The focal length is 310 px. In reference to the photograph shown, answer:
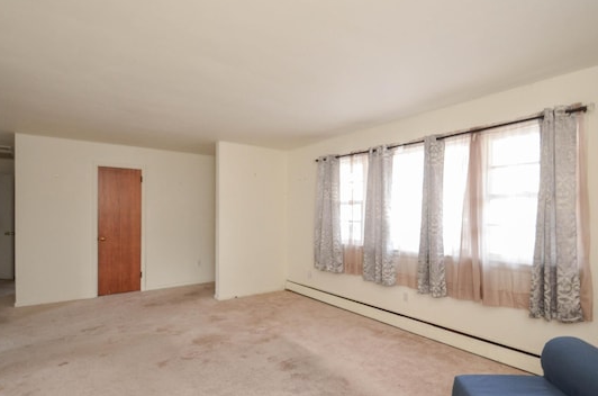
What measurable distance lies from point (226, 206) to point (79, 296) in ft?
9.03

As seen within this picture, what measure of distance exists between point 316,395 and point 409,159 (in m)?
2.72

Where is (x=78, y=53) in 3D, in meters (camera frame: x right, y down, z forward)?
(-1.62, -1.06, 2.26)

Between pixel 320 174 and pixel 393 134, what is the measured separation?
1395mm

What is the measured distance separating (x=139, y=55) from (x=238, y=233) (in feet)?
11.2

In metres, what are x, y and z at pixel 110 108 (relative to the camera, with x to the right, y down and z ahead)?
(-2.13, -1.01, 3.47)

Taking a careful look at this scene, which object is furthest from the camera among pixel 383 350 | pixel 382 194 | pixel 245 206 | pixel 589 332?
pixel 245 206

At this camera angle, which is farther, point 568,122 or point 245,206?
point 245,206

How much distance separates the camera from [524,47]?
2227 mm

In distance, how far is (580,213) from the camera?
253cm

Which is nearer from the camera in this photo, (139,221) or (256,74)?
(256,74)

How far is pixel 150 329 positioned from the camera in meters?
3.62

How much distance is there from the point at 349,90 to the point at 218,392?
2.82m

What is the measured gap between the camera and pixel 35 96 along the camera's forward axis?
3081mm

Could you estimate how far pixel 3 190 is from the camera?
642cm

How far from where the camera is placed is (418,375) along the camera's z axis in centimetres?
264

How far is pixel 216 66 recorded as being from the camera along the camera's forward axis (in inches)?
98.0

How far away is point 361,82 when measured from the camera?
2.81 m

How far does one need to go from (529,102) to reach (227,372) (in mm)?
3589

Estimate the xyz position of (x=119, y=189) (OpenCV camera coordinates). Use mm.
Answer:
(-3120, -142, 5313)

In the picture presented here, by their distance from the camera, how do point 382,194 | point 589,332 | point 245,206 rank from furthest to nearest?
1. point 245,206
2. point 382,194
3. point 589,332

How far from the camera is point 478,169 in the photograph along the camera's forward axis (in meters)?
3.10

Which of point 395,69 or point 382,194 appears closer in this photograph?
point 395,69
